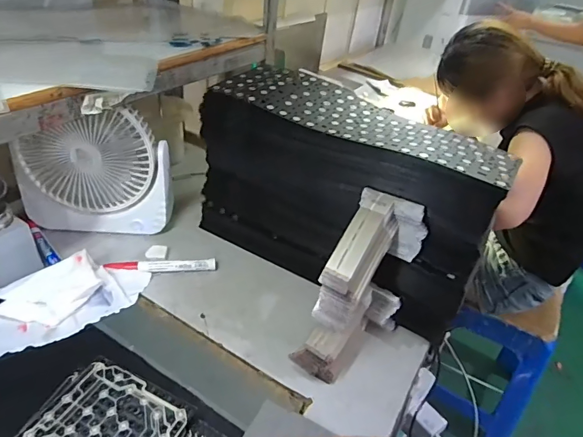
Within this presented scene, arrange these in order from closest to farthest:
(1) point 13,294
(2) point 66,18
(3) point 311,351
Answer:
(3) point 311,351, (1) point 13,294, (2) point 66,18

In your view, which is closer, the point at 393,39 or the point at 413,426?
the point at 413,426

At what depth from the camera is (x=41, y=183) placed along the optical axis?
54.5 centimetres

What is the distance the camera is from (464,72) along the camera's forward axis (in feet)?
2.956

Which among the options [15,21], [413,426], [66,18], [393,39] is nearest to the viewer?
[15,21]

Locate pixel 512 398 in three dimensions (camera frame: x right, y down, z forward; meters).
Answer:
(0.648, 0.526, 1.201)

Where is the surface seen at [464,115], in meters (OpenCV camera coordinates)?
(0.403, -0.240, 0.956)

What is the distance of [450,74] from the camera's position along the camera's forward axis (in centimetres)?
91.9

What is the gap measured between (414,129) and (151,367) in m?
0.400

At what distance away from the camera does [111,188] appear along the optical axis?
556 millimetres

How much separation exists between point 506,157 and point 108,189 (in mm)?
499

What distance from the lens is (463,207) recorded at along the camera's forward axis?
41.3 cm

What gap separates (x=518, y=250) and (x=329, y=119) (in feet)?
2.595

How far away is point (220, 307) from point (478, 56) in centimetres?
76.9

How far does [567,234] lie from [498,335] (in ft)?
1.193

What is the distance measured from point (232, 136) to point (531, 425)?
158.2cm

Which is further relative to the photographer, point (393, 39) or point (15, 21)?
point (393, 39)

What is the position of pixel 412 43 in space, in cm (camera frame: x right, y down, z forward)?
(55.7, -80.4, 189.0)

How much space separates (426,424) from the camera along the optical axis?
2.633ft

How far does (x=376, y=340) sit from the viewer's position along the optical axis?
49.3 cm

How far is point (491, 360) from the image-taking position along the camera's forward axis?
162.4 centimetres

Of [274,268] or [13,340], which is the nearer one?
[13,340]

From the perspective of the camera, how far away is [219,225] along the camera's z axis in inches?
24.61
